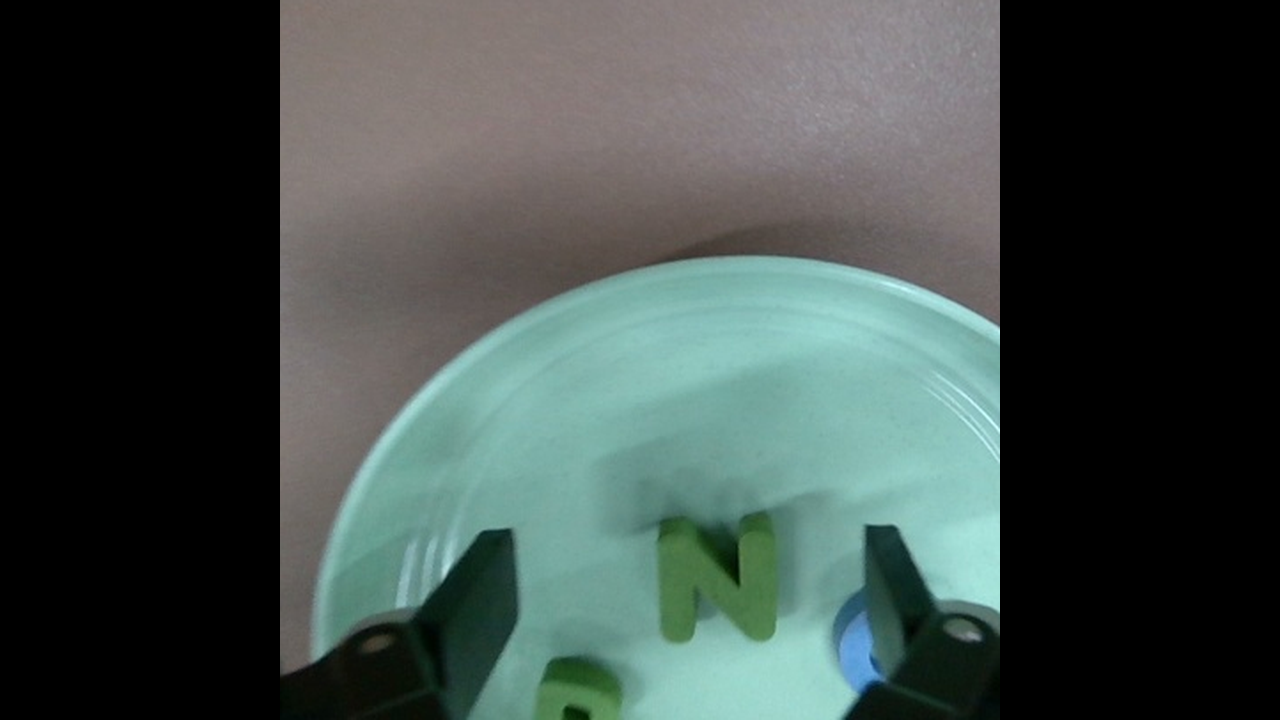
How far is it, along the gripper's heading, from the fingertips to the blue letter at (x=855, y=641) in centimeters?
About 0.9 centimeters.

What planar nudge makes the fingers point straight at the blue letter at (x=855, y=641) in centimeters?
4.2 centimeters right, 3.1 centimeters down.

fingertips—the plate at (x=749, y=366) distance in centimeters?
About 4.5 centimeters.

